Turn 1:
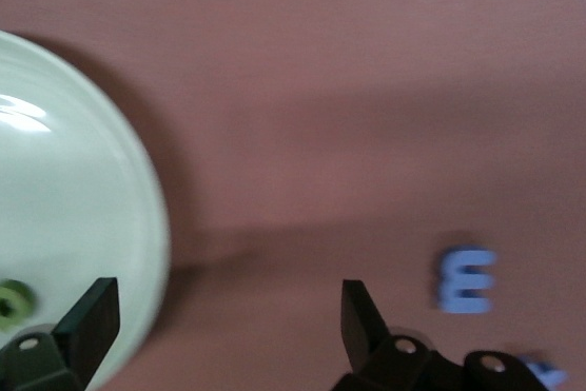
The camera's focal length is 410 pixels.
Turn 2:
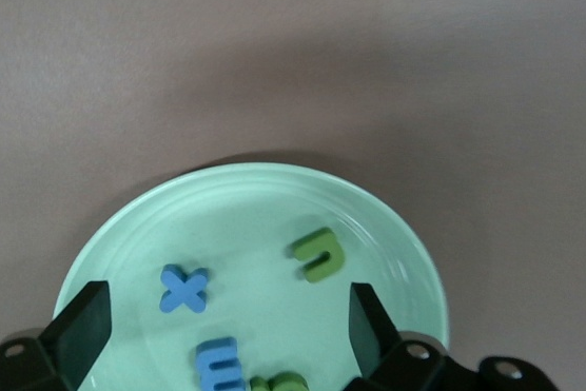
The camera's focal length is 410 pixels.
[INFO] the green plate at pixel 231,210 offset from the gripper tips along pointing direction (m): 0.052
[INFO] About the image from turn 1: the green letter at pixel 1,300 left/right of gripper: left
